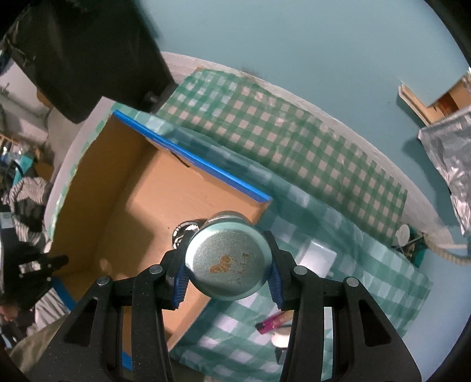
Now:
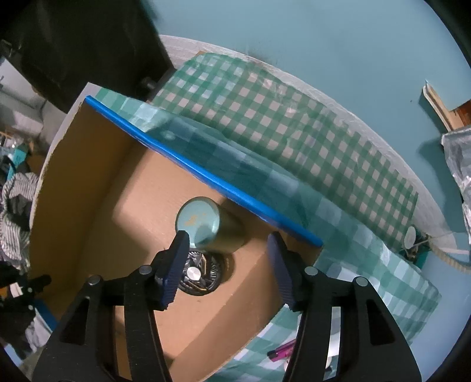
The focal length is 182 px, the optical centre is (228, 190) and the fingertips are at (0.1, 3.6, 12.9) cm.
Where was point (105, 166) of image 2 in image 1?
[124, 165]
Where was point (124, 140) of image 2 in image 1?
[139, 144]
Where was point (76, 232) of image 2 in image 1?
[96, 220]
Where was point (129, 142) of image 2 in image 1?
[144, 146]
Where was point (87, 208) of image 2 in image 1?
[107, 200]
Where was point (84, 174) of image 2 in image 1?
[108, 171]
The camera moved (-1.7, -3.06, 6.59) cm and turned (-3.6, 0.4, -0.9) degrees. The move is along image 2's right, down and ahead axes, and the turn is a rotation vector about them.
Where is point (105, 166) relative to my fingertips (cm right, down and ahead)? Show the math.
Match in image 1: (124, 165)
Lens distortion: too large to triangulate
Depth ≈ 18.6 cm
Right of the camera ≈ -15.1 cm
Down from the camera ≈ -2.9 cm
From the fingertips = (right, down, depth) − fingertips = (-15.1, -2.9, 18.6) − (0.1, 3.6, 12.9) = (-15.2, -6.5, 5.7) cm
If I closed now, would that point be between the fingertips? no
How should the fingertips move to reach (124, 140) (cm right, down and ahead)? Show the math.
Match in image 1: (139, 144)
Lens distortion: too large to triangulate
Depth ≈ 19.2 cm
Right of the camera ≈ -12.9 cm
Down from the camera ≈ -6.2 cm
From the fingertips = (right, down, depth) − fingertips = (-12.9, -6.2, 19.2) − (0.1, 3.6, 12.9) = (-13.0, -9.8, 6.3) cm
If I closed now, would that point be between the fingertips? no
